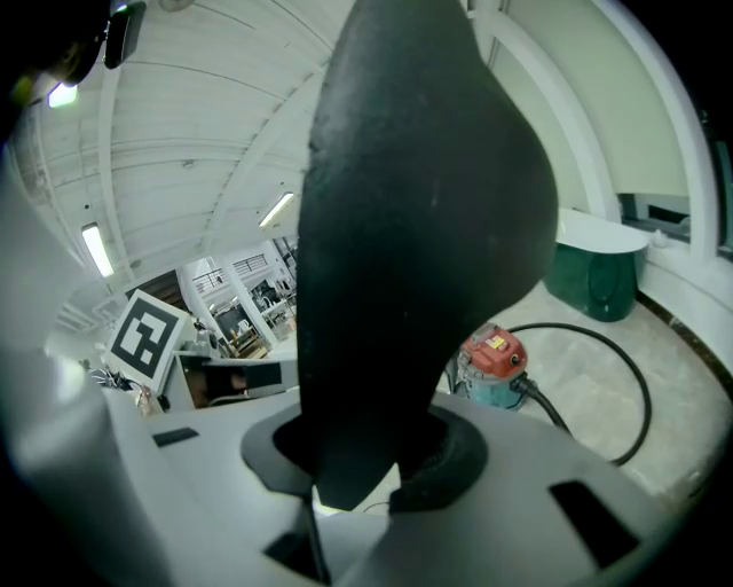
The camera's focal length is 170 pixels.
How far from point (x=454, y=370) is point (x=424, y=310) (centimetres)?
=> I'd say 91.2 centimetres.
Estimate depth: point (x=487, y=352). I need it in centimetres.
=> Close to 59.6 centimetres.
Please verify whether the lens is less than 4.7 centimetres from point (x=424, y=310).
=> no
